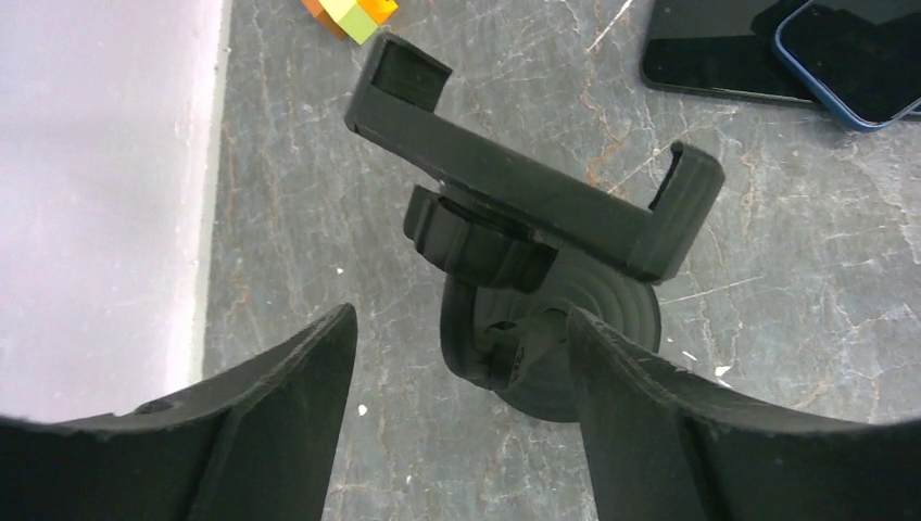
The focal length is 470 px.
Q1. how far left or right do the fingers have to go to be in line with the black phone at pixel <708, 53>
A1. right 13.6 centimeters

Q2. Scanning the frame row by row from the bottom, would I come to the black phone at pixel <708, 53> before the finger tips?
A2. no

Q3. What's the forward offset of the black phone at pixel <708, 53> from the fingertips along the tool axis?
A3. 17.0 centimeters

